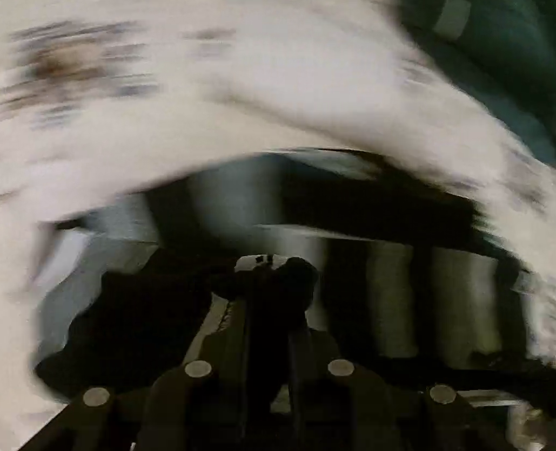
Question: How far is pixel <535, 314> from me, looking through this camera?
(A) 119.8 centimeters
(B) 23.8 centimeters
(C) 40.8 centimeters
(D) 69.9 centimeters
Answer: C

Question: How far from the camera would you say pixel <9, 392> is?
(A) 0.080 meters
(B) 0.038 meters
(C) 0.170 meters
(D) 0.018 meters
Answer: C

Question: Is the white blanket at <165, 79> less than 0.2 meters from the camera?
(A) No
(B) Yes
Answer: A

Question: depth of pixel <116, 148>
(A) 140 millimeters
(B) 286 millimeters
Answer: B

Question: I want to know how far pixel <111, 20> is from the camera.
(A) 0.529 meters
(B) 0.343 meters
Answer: B

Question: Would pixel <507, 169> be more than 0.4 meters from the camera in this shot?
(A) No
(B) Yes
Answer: B

